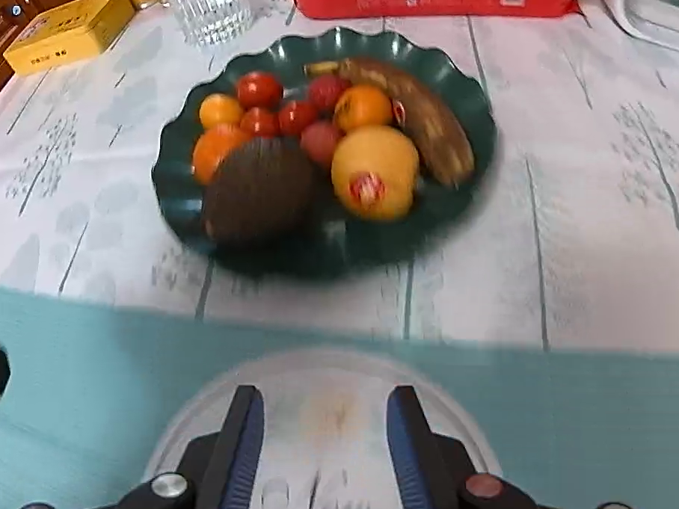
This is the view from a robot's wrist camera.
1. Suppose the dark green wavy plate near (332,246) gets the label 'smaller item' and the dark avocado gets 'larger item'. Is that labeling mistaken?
yes
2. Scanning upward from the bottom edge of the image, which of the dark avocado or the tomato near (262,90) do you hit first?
the dark avocado
